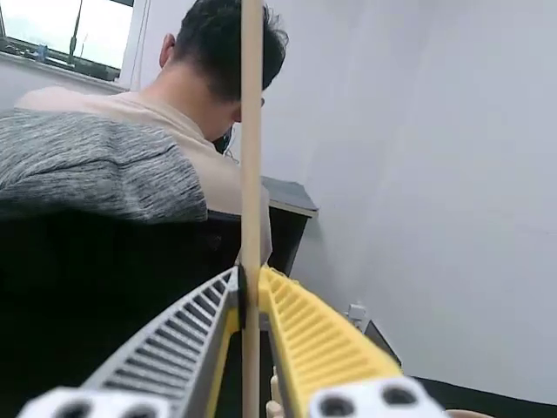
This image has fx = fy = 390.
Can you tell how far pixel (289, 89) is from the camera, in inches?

Somewhere near 72.9 in.

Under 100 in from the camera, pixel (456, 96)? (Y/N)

Y

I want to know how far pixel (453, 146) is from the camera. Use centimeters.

Estimated at 118.2 cm.

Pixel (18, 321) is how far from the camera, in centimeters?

Estimated at 46.0 cm.

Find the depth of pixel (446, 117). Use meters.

Its depth is about 1.241 m.

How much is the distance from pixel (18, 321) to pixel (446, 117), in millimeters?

Around 1220 mm, point to point.

